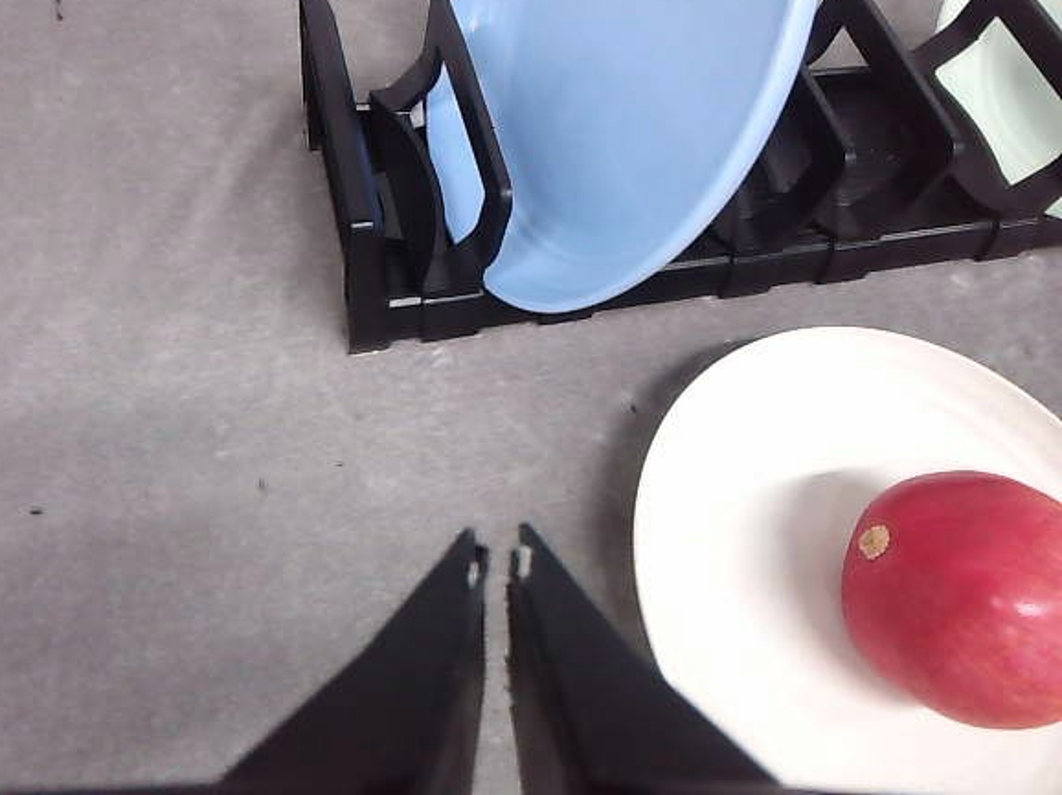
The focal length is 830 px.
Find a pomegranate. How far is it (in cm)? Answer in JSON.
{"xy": [954, 557], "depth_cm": 24.4}
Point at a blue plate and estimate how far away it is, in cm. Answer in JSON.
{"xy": [634, 41], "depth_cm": 28.8}
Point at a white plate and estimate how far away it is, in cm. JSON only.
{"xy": [787, 437], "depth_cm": 33.6}
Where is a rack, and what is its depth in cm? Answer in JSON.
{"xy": [875, 175], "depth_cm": 40.7}
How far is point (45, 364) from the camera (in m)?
0.310
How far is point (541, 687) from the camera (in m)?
0.086
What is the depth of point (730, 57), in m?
0.243
